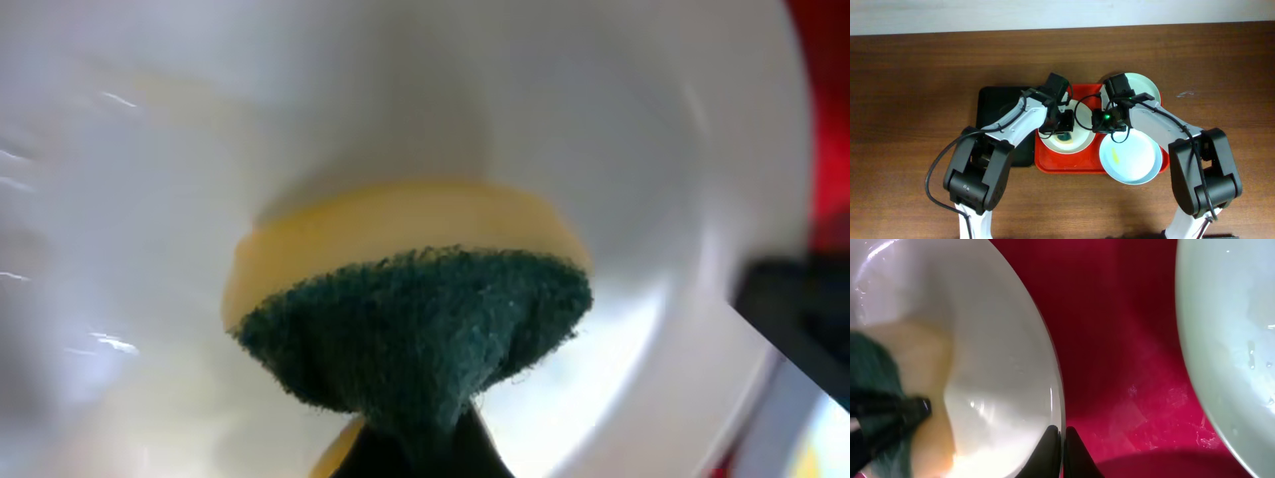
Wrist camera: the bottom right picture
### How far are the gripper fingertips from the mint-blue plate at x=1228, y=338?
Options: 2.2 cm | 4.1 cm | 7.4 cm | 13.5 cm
7.4 cm

